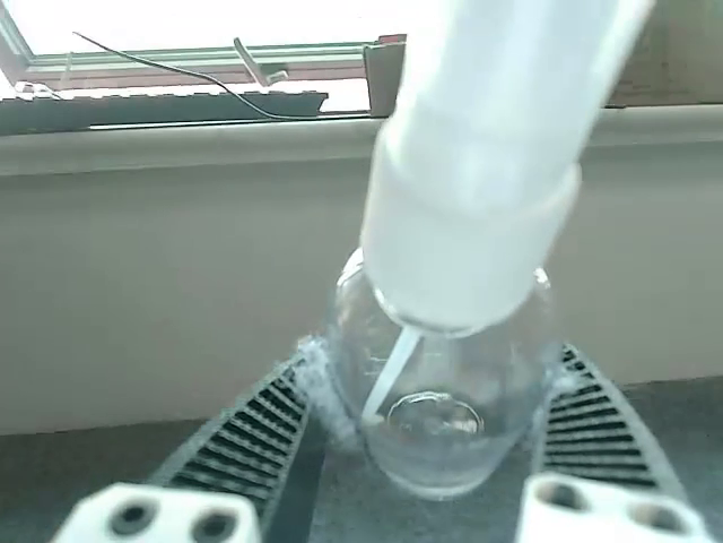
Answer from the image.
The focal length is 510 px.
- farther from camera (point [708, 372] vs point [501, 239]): Point [708, 372].
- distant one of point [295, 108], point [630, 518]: Point [295, 108].
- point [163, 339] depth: 46.2 centimeters.
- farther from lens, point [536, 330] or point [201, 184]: Point [201, 184].
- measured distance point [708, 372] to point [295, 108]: 47.3 centimeters.
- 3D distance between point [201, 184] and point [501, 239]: 39.0 centimeters.
